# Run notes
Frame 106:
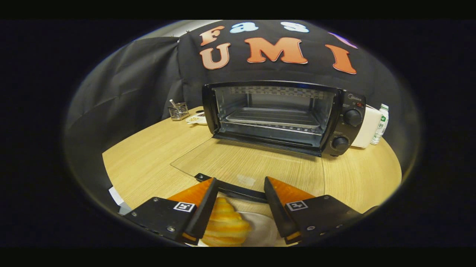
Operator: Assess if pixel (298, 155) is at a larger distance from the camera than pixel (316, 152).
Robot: yes
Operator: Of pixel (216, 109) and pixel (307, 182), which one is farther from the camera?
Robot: pixel (216, 109)
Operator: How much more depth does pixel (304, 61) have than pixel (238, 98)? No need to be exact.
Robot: 6 inches
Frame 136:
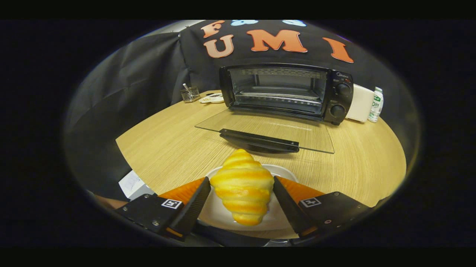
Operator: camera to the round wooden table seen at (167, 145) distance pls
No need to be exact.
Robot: 12 inches
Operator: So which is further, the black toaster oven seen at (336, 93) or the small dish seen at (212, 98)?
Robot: the small dish
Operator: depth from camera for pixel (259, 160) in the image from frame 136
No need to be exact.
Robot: 9 inches
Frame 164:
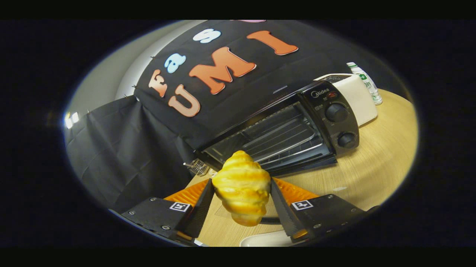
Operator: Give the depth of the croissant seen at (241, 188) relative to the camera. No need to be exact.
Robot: 4 inches
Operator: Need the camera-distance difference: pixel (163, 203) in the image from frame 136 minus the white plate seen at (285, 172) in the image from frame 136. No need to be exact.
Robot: -4 inches
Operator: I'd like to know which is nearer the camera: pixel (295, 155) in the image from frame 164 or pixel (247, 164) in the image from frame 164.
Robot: pixel (247, 164) in the image from frame 164
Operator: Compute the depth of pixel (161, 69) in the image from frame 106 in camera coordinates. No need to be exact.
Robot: 29 inches
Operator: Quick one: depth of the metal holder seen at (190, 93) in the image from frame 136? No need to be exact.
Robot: 25 inches
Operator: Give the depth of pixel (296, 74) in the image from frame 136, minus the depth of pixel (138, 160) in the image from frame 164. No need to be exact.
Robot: -20 inches
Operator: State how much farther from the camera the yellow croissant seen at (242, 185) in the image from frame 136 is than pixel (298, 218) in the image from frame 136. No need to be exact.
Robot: 2 inches
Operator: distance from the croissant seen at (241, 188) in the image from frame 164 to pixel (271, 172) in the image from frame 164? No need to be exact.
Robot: 7 inches
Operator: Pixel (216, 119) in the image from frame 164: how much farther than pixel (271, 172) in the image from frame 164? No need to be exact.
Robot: 26 inches
